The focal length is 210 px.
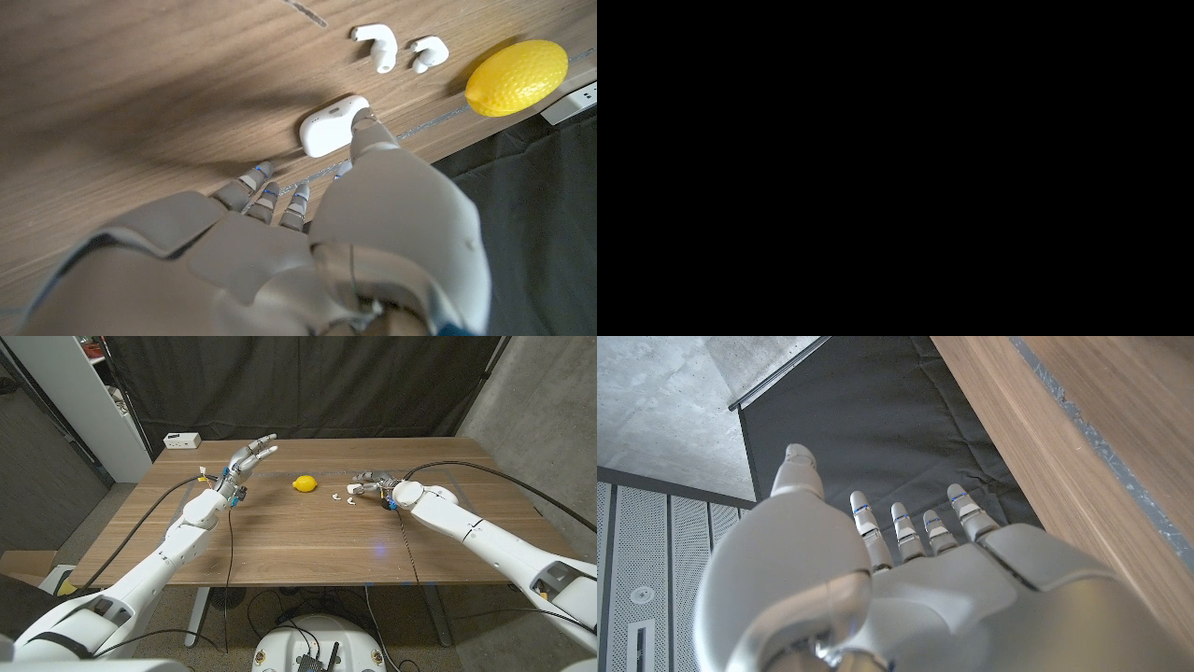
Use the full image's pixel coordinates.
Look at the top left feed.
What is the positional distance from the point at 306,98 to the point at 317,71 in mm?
18

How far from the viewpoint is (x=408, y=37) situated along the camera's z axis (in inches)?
5.06

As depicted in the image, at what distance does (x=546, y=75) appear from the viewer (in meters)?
0.171

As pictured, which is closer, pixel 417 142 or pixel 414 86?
pixel 414 86

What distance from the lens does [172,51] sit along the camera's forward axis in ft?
0.276

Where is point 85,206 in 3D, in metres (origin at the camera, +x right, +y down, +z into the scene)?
(-0.141, 0.019, 0.135)

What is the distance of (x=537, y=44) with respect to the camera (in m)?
0.180

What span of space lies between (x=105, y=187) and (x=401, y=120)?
25.1 centimetres

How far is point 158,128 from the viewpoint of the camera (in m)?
0.110

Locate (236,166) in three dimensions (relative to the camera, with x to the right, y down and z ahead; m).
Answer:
(-0.052, -0.006, 0.167)

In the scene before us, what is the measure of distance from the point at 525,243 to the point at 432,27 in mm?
631

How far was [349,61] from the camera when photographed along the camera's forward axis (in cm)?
12.5

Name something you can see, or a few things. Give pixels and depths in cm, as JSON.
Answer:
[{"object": "yellow lemon", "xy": [515, 77], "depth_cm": 18.1}]

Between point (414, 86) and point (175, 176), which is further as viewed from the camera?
point (414, 86)

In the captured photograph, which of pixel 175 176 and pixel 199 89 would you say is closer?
pixel 199 89

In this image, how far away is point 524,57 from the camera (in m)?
0.180

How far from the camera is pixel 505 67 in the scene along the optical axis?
185 millimetres

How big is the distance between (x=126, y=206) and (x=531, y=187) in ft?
2.713
